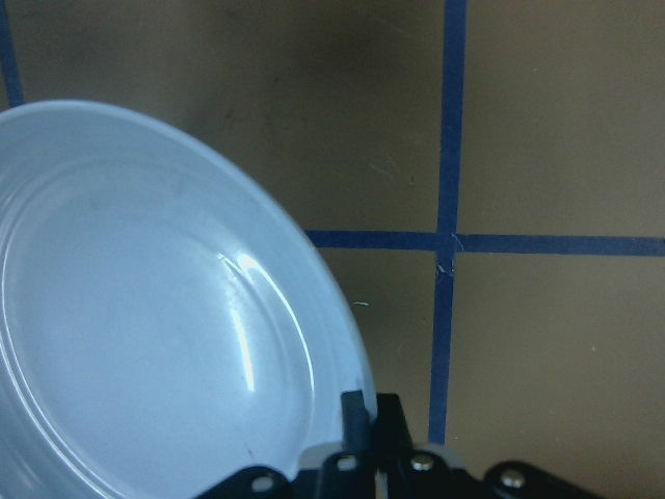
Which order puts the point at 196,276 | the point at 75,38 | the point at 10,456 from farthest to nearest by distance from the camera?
the point at 75,38, the point at 10,456, the point at 196,276

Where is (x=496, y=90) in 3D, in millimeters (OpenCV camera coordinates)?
(77, -75, 230)

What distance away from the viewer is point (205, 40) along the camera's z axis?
0.802ft

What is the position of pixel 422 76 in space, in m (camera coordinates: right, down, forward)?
(0.042, -0.084, 0.233)

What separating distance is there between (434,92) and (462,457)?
0.699ft

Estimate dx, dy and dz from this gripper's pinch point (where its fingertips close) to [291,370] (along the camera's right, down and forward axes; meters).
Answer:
(-0.028, -0.011, 0.026)

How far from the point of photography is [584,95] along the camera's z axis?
224 millimetres

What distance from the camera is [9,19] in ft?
0.843

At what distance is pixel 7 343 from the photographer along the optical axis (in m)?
0.210

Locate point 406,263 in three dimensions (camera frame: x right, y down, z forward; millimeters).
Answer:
(39, 8, 262)

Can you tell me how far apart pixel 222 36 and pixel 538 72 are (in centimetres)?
15.4

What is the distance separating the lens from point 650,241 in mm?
239

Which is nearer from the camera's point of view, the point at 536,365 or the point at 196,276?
the point at 196,276

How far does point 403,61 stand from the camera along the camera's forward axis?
23.3 centimetres

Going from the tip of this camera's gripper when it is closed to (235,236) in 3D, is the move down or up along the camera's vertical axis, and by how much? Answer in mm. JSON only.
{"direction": "up", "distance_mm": 63}

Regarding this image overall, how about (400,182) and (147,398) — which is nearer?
(147,398)

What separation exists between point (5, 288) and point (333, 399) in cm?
14.6

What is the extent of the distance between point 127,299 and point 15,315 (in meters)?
0.057

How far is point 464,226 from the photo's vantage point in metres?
0.251

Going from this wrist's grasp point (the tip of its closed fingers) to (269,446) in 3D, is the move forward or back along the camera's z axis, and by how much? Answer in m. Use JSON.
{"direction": "forward", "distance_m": 0.031}

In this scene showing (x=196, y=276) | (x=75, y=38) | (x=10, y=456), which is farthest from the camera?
(x=75, y=38)

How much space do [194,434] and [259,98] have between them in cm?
16.2

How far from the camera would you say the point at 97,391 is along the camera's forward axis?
0.205 m

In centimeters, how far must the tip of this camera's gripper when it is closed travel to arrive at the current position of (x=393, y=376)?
12.5

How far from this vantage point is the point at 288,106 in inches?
9.74

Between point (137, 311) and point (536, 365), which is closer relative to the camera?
point (137, 311)

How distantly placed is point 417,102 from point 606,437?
0.215m
